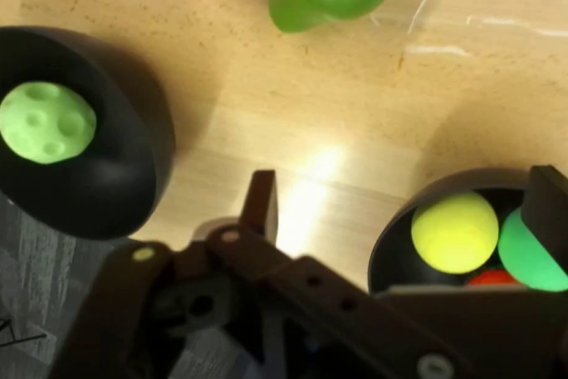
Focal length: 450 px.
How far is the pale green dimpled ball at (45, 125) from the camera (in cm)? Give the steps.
Real size ≈ 6.5 cm
Endpoints: (36, 162), (56, 83)
Size in the image = √((56 - 36)² + (162 - 83)²) = 81 px
Distance = focal length × real size / size in the image = 450 × 6.5 / 81 = 36.1 cm
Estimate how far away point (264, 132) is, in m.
0.358
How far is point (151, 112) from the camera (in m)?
0.315
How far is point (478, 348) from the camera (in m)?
0.081
